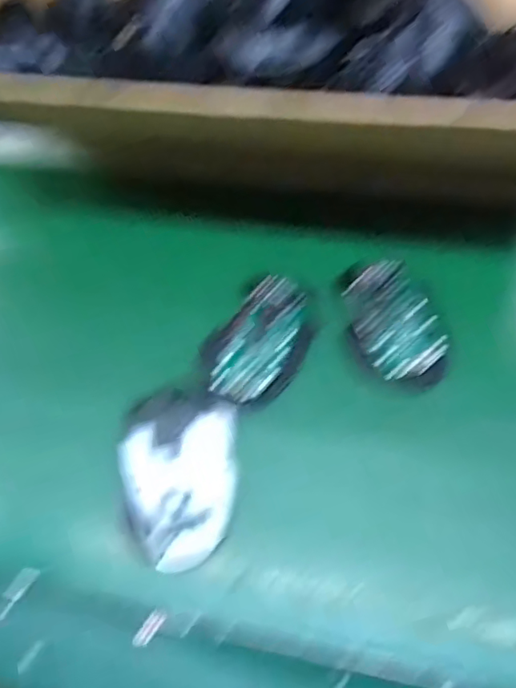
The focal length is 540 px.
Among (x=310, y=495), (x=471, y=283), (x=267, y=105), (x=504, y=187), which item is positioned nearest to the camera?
(x=310, y=495)

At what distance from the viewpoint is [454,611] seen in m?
0.32

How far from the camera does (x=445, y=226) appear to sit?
543mm

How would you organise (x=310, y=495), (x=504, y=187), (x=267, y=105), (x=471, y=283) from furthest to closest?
1. (x=504, y=187)
2. (x=471, y=283)
3. (x=267, y=105)
4. (x=310, y=495)

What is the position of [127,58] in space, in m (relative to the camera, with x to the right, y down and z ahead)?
(-0.125, -0.274, 0.518)

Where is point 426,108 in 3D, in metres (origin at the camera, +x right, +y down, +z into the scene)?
(0.112, -0.156, 0.358)

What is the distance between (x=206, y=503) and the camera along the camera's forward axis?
1.076 feet

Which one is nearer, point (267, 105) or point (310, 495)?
point (310, 495)

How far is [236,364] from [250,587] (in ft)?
0.50

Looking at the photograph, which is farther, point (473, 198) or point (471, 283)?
point (473, 198)

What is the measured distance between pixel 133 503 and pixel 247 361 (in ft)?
0.43

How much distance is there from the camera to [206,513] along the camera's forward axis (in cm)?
32.6

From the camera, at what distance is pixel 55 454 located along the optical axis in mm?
831

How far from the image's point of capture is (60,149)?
618 mm

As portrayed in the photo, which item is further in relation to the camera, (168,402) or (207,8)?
(207,8)

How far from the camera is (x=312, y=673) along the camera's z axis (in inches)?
11.03

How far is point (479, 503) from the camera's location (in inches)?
13.82

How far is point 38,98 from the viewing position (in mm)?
405

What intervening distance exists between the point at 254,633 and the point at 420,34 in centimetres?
47.2

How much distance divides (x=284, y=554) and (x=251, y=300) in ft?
0.64

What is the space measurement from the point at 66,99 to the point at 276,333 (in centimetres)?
23.3

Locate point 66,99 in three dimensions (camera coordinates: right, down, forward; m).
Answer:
(-0.142, -0.181, 0.398)

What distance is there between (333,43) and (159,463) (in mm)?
374
